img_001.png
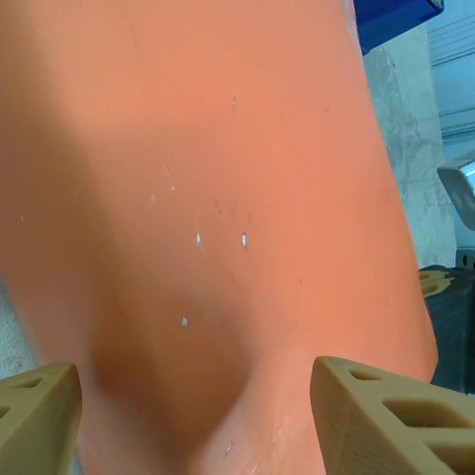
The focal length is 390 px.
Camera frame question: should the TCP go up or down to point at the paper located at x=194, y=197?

Up.

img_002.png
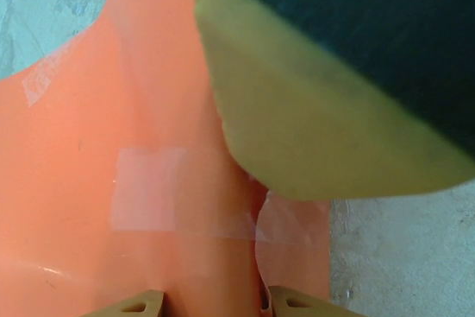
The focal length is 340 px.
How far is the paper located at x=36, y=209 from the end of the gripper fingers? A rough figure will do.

0.08 meters.

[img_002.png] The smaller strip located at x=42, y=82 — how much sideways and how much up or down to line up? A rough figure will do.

0.07 meters to the left, then 0.05 meters up.

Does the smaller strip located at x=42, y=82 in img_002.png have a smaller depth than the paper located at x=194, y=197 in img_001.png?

No.

